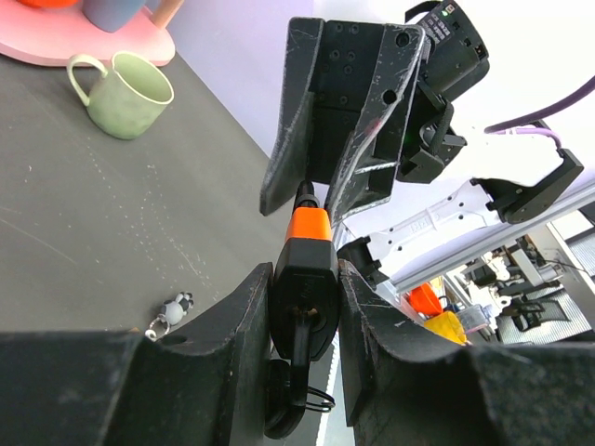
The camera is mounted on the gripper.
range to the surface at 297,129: 19.9 cm
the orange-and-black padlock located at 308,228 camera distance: 13.5 cm
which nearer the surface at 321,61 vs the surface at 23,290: the surface at 321,61
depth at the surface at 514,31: 67.7 cm
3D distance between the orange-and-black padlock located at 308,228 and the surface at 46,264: 34.2 cm
